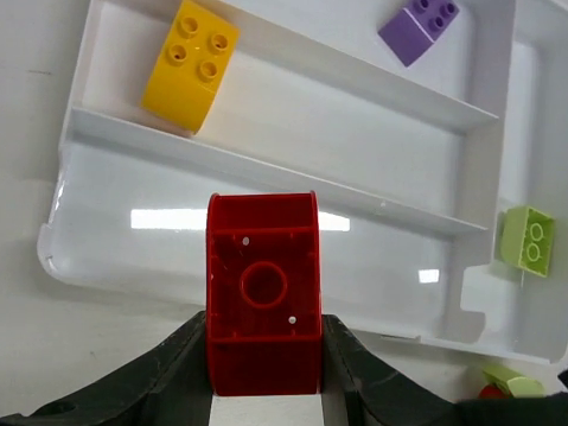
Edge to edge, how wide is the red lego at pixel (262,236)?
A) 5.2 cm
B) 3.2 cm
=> B)
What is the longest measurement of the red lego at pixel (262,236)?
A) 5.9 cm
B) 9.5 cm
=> A)
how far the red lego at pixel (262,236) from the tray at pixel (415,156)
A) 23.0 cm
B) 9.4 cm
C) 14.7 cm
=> A)
